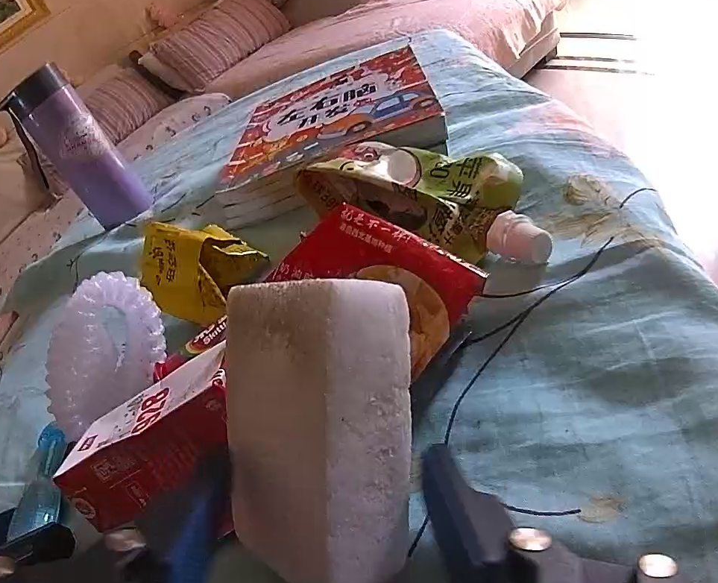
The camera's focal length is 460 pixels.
(1) Let me know the depth of the point at (38, 36).
Solution: The scene depth at the point at (38, 36) is 1.636m.
(2) Could you estimate how far the point at (224, 179) is from the camera?
Solution: The point at (224, 179) sits 0.308m from the camera.
(3) What depth does the camera see the point at (335, 39) at?
Solution: The distance between the camera and the point at (335, 39) comes out to 1.393m.
(4) Which is the closer of the two, the point at (194, 517) or the point at (613, 174)?
Solution: From the camera's viewpoint, the closer of the point at (194, 517) and the point at (613, 174) is the point at (194, 517).
